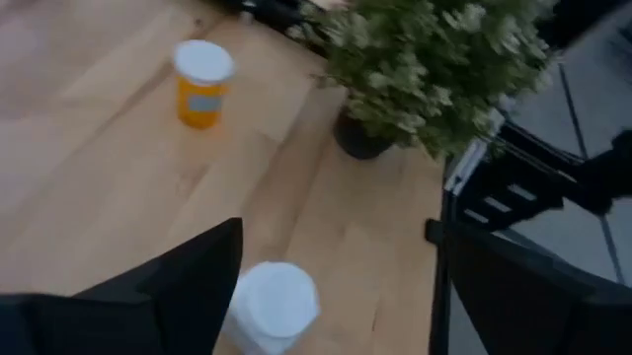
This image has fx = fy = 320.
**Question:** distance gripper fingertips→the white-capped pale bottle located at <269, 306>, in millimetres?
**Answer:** 84

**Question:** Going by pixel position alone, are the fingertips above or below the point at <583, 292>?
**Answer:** above

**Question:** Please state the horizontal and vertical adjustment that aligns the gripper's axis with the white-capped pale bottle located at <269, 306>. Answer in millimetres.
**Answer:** left: 36 and down: 65

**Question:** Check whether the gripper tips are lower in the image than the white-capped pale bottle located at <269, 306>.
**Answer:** no

